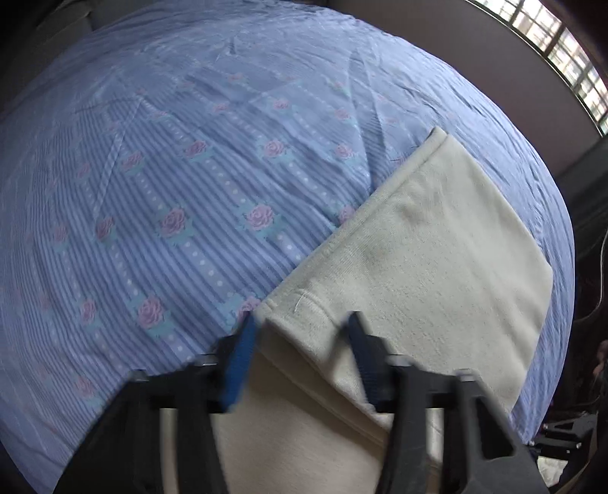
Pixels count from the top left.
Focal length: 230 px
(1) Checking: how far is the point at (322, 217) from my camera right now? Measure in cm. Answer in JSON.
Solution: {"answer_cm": 16.2}
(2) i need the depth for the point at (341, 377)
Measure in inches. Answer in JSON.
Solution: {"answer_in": 4.5}
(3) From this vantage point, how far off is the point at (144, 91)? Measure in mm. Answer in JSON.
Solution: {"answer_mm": 190}
